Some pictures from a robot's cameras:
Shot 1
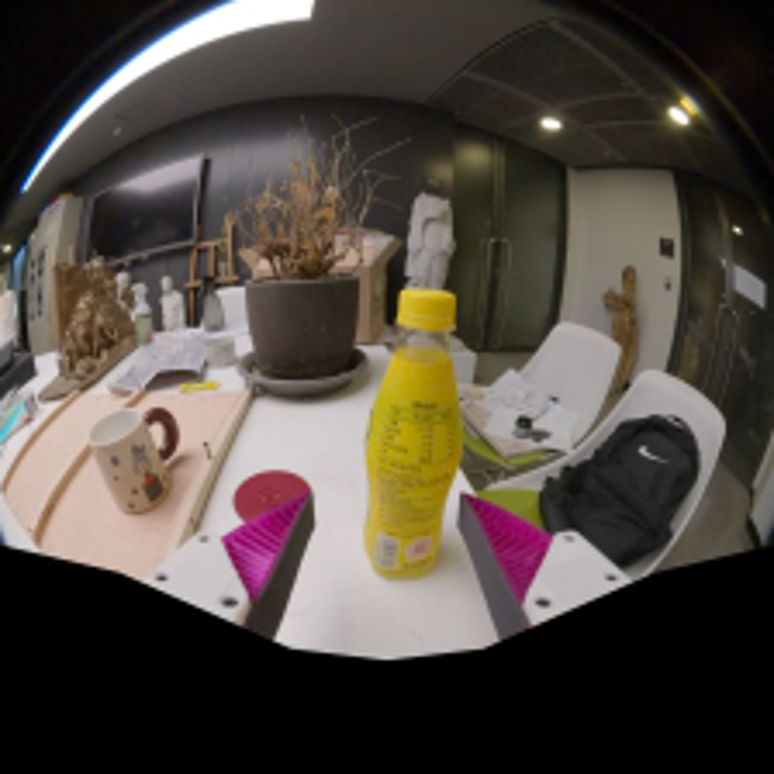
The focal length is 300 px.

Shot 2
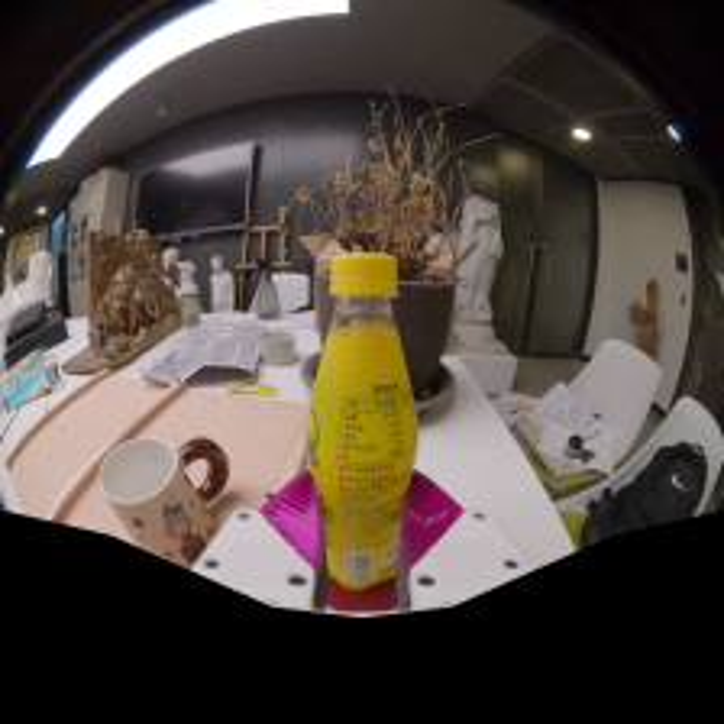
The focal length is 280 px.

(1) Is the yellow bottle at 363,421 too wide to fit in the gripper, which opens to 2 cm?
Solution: Yep
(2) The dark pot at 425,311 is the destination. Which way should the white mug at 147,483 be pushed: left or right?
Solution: Right
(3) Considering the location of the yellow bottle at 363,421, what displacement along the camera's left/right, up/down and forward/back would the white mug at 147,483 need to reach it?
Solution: Right by 20.8 cm / up by 9.5 cm / back by 8.7 cm
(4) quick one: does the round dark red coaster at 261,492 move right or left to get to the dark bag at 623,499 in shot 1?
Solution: Right
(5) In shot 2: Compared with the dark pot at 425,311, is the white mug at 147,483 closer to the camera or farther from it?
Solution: Closer
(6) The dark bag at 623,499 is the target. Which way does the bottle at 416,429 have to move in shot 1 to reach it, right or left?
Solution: Right
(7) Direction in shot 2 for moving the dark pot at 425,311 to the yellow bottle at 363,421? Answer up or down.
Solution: Down
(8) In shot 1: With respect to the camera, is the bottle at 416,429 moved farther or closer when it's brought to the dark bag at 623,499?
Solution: Farther
